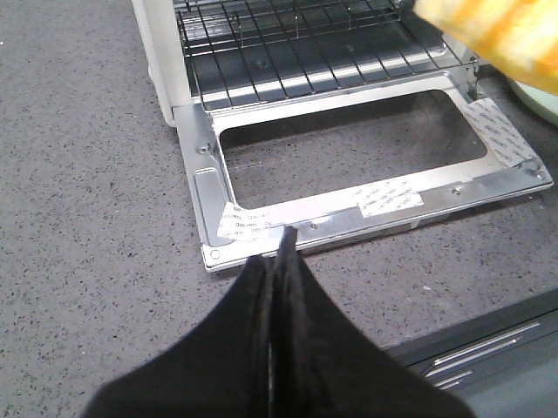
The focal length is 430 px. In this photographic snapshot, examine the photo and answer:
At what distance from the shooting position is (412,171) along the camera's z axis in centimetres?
38.9

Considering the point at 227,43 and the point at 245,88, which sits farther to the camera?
the point at 227,43

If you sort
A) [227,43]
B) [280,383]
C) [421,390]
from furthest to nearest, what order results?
1. [227,43]
2. [280,383]
3. [421,390]

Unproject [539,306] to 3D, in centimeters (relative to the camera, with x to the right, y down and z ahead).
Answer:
(19.8, 8.9, 32.8)

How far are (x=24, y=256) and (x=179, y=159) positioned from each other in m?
0.145

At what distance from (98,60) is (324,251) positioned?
33.9 cm

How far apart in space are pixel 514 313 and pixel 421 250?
0.260 feet

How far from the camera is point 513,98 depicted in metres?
0.451

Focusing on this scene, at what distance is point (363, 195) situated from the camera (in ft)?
1.091

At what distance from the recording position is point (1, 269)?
329 millimetres

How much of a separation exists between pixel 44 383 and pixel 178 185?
0.176 meters

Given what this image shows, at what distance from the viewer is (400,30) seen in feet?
1.531

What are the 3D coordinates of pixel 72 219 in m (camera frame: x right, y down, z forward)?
(-0.171, 0.025, 0.356)

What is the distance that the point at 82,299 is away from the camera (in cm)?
31.6

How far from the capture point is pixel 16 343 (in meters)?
0.296

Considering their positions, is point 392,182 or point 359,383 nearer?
point 359,383

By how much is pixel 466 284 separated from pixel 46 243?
0.328 metres

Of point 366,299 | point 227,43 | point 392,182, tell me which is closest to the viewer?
point 366,299

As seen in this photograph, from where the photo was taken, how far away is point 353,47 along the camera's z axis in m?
0.444

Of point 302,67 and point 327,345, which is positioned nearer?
point 327,345

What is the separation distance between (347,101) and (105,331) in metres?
0.273

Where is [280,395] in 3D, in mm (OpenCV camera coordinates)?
(0, 42, 88)

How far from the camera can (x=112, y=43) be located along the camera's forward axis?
19.80 inches
